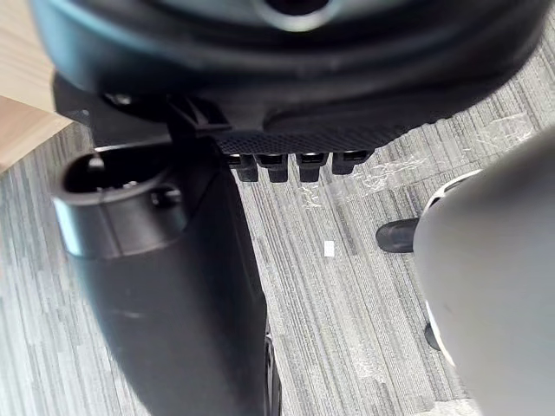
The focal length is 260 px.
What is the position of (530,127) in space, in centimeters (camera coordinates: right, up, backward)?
(47.3, 15.9, -49.3)

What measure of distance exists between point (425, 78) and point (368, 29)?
1.5 cm

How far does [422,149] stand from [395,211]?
0.143 meters

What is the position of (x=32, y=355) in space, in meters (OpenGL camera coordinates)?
(-0.935, -0.543, -0.952)

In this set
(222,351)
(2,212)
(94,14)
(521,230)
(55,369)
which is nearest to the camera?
(94,14)

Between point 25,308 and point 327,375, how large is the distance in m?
1.141

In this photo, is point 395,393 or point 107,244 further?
point 395,393

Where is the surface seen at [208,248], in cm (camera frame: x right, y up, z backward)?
(-1.5, -0.7, -5.2)

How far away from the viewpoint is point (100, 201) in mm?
41

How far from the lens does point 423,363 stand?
1.790 ft

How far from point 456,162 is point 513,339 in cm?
51.8

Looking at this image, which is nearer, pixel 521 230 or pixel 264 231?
pixel 521 230

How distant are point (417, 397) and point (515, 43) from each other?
702mm

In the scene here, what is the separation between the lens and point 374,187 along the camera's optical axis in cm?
58.9

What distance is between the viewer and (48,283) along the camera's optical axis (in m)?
0.934

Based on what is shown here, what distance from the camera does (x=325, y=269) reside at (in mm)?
620

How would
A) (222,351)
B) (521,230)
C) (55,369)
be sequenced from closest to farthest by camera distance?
(222,351), (521,230), (55,369)

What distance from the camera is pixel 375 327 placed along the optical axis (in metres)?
0.580

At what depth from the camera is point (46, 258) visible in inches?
37.14

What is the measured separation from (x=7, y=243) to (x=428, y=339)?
1500 millimetres

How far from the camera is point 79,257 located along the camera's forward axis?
0.143ft

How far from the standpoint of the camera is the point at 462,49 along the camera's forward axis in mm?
43

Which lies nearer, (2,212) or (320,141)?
(320,141)
